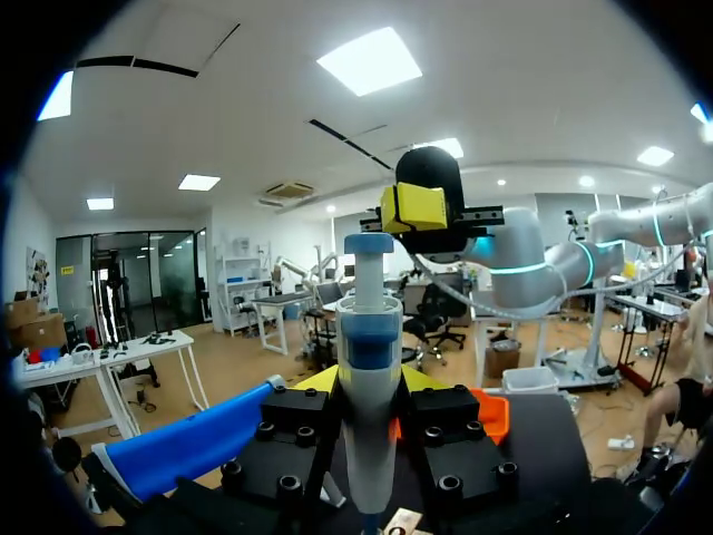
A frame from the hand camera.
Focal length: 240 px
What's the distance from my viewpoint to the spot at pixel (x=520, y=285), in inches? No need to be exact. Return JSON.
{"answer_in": 12}
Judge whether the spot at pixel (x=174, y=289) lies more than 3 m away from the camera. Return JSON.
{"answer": true}
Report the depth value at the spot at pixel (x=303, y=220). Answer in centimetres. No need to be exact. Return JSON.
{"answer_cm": 588}
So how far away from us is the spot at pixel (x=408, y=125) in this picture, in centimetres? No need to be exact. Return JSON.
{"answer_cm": 213}
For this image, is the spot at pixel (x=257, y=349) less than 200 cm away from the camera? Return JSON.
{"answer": false}
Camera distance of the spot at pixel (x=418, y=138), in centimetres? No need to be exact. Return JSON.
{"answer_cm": 244}
